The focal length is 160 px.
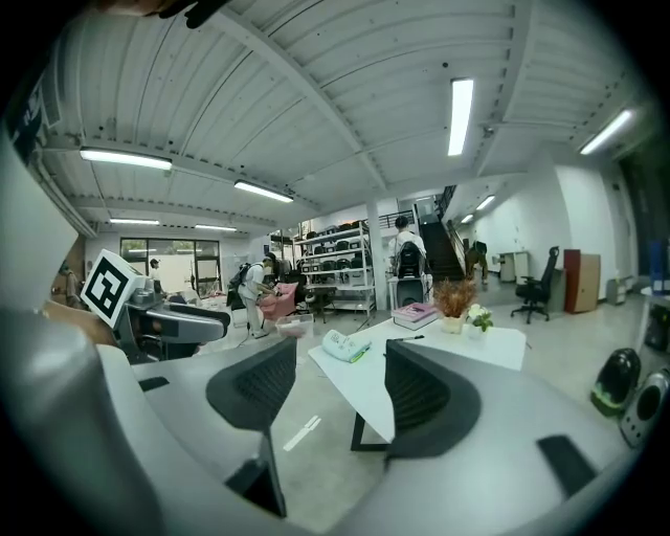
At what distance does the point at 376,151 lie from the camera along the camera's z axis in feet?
7.018

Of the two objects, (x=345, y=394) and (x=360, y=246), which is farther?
(x=360, y=246)

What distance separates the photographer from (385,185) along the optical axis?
310.5cm

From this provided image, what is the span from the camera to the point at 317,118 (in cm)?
146.6

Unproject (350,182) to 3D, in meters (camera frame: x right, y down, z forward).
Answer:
(0.263, -1.744, 3.104)

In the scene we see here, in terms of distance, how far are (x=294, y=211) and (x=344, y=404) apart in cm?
454.1

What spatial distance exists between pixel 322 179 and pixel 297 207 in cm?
148.4

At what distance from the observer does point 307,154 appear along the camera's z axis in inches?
82.82

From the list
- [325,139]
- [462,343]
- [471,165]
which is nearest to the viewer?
[462,343]

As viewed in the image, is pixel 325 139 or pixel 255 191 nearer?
pixel 325 139

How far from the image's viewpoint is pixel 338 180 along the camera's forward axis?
299.8 cm

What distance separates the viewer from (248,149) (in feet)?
5.748

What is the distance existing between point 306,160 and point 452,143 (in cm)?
209.8

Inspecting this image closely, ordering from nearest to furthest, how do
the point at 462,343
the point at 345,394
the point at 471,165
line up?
the point at 345,394
the point at 462,343
the point at 471,165

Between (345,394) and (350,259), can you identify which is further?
(350,259)

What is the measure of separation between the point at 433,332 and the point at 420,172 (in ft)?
10.701

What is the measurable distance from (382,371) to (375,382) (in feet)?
0.208

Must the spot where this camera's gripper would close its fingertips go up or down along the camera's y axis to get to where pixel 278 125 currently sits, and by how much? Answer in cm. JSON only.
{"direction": "up", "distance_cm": 174.0}

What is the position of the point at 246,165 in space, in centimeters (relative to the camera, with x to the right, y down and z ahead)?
(-146.4, -160.3, 209.5)

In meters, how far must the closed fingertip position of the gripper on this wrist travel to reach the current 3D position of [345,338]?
0.606

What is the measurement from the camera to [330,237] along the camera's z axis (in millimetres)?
3671

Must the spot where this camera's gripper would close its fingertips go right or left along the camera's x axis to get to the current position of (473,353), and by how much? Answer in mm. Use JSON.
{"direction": "right", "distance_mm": 501}

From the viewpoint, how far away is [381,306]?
3.459m

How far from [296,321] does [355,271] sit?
5.195 feet

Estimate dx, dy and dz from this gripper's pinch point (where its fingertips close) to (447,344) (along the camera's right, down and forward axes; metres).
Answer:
(0.456, 0.272, 0.425)

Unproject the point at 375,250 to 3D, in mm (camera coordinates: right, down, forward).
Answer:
(843, -333, 3483)

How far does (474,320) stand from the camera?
0.501 m
